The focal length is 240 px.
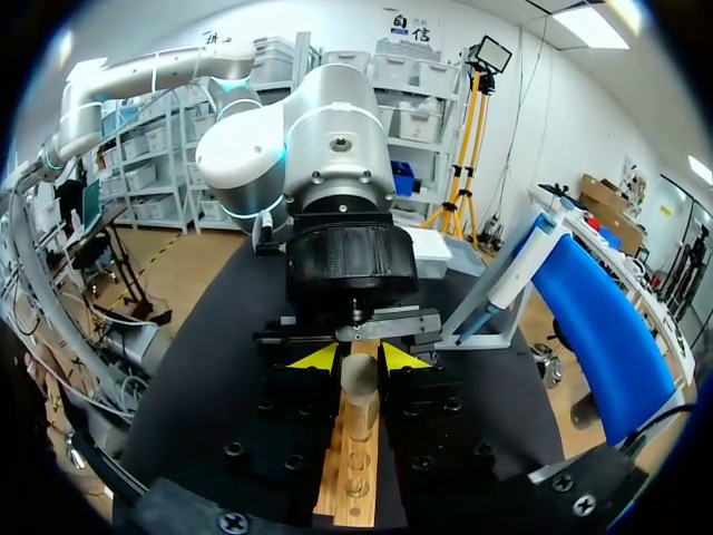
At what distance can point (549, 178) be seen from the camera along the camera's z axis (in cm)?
198.8

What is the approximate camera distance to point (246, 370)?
1.011 feet

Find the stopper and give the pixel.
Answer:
(360,377)

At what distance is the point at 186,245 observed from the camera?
186.5 cm

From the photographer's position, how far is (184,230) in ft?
6.594

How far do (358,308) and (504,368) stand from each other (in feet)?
1.242

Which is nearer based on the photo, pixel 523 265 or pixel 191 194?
pixel 523 265

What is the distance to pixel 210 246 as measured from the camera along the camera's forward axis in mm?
1886

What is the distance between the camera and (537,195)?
173.9 centimetres

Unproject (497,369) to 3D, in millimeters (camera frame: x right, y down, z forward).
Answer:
(240, 193, 333)

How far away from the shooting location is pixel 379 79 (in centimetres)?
131.7

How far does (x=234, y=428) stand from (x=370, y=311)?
28.9cm

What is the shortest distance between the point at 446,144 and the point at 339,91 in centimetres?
200.7

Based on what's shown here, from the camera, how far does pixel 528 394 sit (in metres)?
0.282

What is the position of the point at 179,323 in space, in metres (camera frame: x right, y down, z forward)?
(-1.187, 0.414, 1.159)

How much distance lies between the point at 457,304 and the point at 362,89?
43.5cm

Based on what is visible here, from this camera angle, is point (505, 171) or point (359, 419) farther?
point (505, 171)

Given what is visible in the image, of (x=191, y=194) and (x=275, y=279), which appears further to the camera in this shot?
(x=191, y=194)
